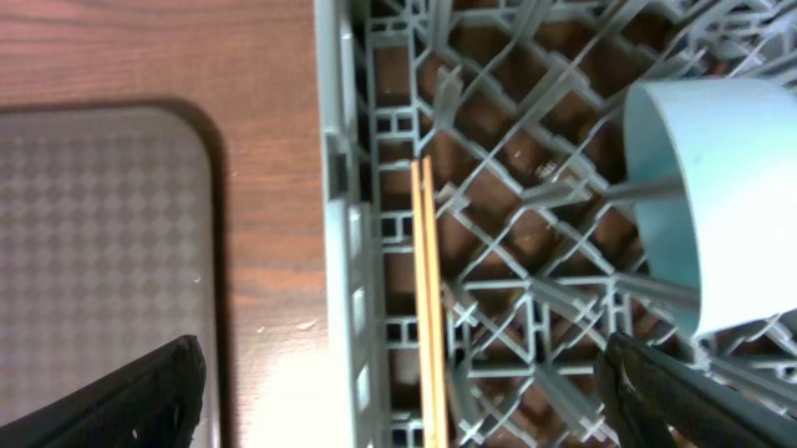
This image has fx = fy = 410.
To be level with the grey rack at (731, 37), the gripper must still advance 0.202 m.
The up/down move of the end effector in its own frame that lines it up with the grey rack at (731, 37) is 0.072 m up.
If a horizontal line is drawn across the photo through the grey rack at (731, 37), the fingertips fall below it.
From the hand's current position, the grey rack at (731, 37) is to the right.
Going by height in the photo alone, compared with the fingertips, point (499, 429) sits lower.
